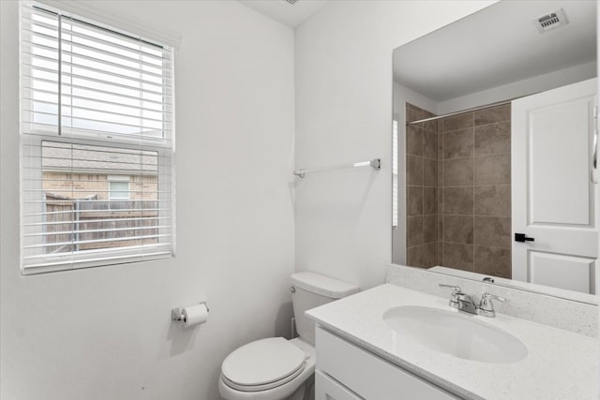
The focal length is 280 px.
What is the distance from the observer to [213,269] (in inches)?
62.7

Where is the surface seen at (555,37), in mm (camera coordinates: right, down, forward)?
(902, -573, 973)

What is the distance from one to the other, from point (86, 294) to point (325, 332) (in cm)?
107

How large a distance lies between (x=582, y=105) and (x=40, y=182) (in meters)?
2.06

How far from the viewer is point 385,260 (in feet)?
4.71

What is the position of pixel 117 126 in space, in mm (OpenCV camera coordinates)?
(-893, -358, 1349)

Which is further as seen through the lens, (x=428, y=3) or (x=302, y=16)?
(x=302, y=16)

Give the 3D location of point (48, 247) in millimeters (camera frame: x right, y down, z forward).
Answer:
(-1090, 207, 1193)

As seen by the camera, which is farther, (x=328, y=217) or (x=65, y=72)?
(x=328, y=217)

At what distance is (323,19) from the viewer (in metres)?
1.76

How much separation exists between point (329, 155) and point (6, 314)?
166 centimetres

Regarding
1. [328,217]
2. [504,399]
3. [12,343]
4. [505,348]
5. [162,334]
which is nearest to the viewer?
[504,399]

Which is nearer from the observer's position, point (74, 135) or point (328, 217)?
point (74, 135)

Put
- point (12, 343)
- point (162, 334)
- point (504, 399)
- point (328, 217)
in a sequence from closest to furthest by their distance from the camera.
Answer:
1. point (504, 399)
2. point (12, 343)
3. point (162, 334)
4. point (328, 217)

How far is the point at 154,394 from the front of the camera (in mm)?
1386

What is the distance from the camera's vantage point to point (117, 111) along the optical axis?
1337 millimetres

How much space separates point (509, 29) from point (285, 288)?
1800 mm

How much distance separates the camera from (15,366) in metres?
1.09

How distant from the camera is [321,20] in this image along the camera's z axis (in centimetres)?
178

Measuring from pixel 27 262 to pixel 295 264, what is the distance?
1.40m

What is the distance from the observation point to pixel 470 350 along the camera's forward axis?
39.4 inches

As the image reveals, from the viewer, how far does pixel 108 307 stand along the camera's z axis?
4.18 feet

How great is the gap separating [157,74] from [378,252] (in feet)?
4.89
